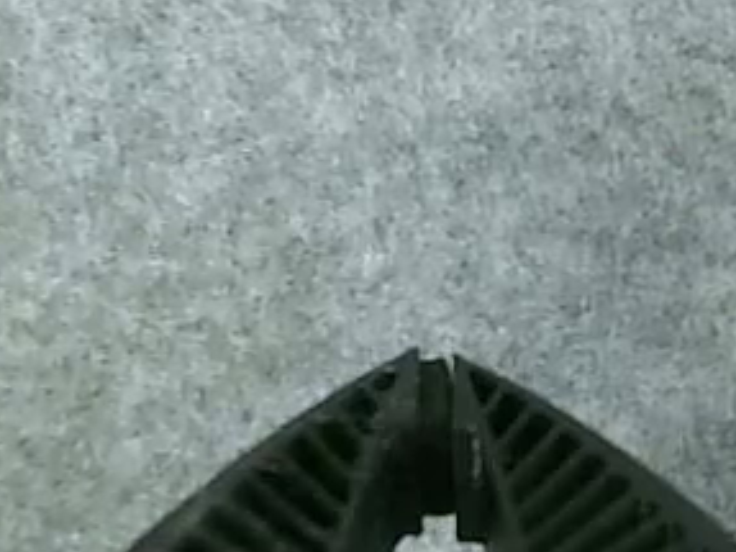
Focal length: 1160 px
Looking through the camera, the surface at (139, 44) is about 0.17 m away.
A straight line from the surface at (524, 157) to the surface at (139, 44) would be 0.06 m long.
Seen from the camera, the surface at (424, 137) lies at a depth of 0.16 m.
